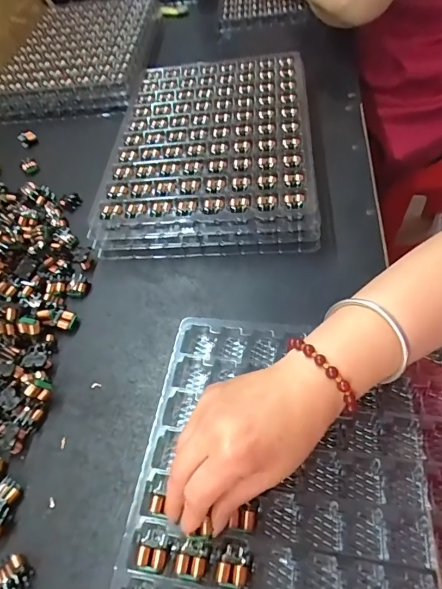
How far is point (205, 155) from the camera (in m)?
0.505
